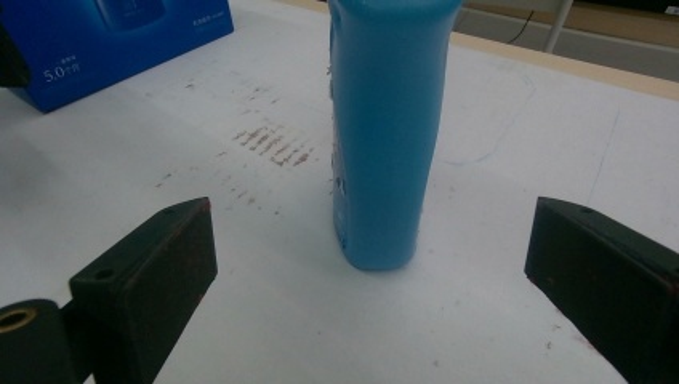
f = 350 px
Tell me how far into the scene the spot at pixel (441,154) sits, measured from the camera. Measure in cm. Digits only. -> 29.2
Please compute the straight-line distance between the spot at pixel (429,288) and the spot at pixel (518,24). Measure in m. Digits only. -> 2.518
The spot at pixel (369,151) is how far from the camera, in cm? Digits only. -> 15.6
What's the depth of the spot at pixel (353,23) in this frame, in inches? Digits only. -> 4.9
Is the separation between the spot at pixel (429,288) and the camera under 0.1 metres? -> No.
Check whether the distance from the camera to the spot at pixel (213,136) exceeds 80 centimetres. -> No.
